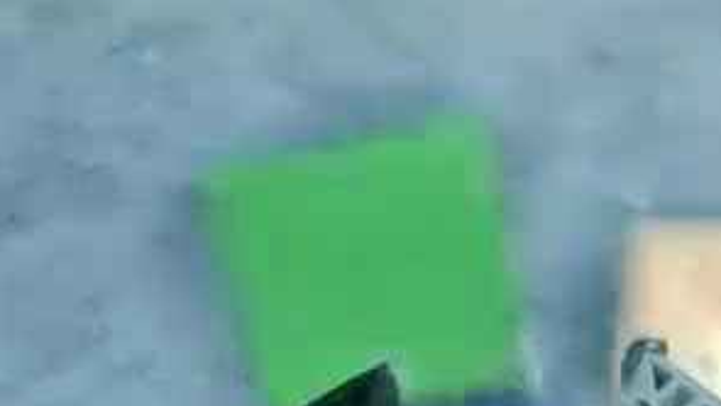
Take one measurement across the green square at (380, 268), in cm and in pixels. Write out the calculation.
Real size ≈ 3.5 cm
Edges: (238, 294), (505, 247)
Apparent size = √((505 − 238)² + (294 − 247)²) = 271 px
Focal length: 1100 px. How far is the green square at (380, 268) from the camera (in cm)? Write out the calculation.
Depth = focal length × real size / apparent size = 1100 × 3.5 / 271 = 14.2 cm
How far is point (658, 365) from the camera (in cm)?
12.4
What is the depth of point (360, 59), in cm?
14.0
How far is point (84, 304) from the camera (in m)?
0.150
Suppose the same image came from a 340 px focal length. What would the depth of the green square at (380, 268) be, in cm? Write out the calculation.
Depth = focal length × real size / apparent size = 340 × 3.5 / 271 = 4.4 cm
